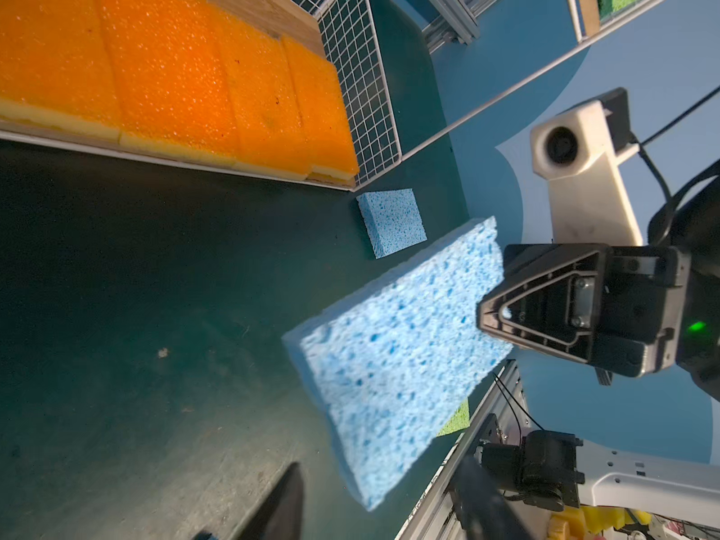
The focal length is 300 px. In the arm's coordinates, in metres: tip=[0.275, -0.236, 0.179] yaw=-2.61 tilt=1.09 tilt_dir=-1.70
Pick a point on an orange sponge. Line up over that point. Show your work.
Orange sponge: at (168, 74)
Going straight down, the gripper lands at: (181, 441)
Gap right in the image ≈ -0.058 m
Gap up in the image ≈ 0.211 m
Image right, in the arm's axes = (cos(yaw), sin(yaw)) = (cos(-2.61), sin(-2.61)) = (-0.862, -0.507)
Image up, in the arm's axes = (-sin(yaw), cos(yaw)) = (0.507, -0.862)
Move = gap right * image right + gap up * image up = -0.058 * (-0.862, -0.507) + 0.211 * (0.507, -0.862) = (0.157, -0.152) m
Target = tip + move = (0.275, -0.236) + (0.157, -0.152) = (0.432, -0.388) m
Distance to move = sqrt(0.157^2 + (-0.152)^2) = 0.219 m
Lined up before moving (within 0.02 m)? 0.219 >= 0.02, so no
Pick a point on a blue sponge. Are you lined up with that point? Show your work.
Blue sponge: at (390, 210)
Going straight down, the gripper lands at: (181, 441)
Gap right in the image ≈ 0.197 m
Gap up in the image ≈ 0.251 m
Image right, in the arm's axes = (cos(yaw), sin(yaw)) = (cos(-2.61), sin(-2.61)) = (-0.862, -0.507)
Image up, in the arm's axes = (-sin(yaw), cos(yaw)) = (0.507, -0.862)
Move = gap right * image right + gap up * image up = 0.197 * (-0.862, -0.507) + 0.251 * (0.507, -0.862) = (-0.043, -0.316) m
Target = tip + move = (0.275, -0.236) + (-0.043, -0.316) = (0.232, -0.552) m
Distance to move = sqrt((-0.043)^2 + (-0.316)^2) = 0.319 m
Lined up (within 0.02 m)? 0.319 >= 0.02, so no
